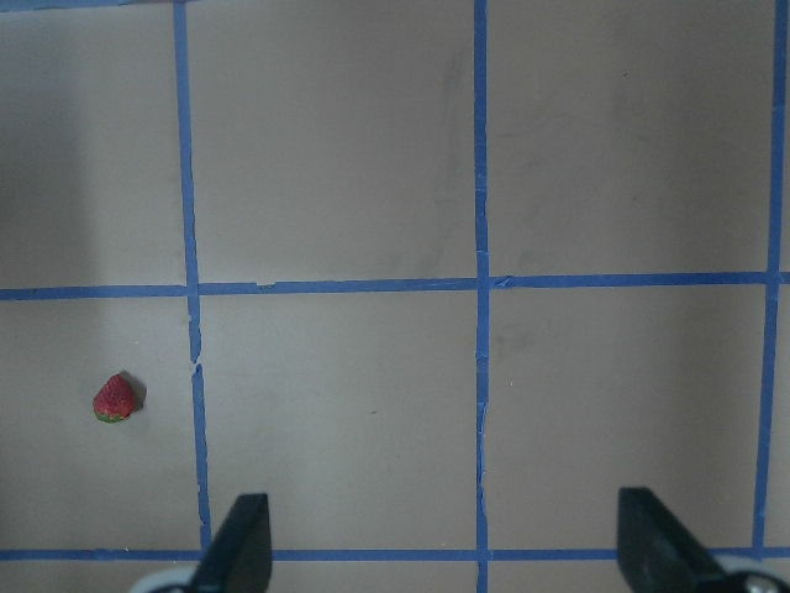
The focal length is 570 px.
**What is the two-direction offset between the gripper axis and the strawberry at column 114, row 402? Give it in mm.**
Left by 246 millimetres, down by 59 millimetres.

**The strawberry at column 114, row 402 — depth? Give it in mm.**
468 millimetres.

